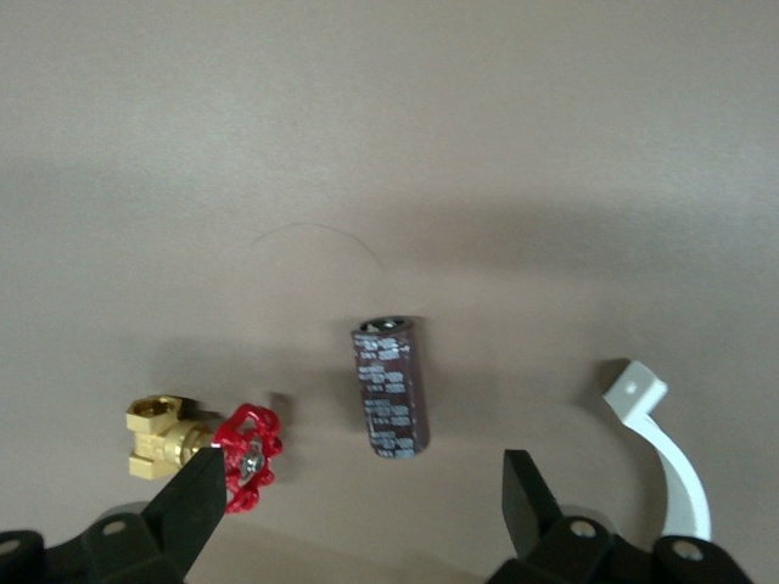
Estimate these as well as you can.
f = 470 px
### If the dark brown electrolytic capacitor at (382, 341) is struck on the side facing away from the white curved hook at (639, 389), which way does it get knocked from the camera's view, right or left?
right

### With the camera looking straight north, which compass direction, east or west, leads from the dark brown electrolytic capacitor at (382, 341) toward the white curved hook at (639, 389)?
east

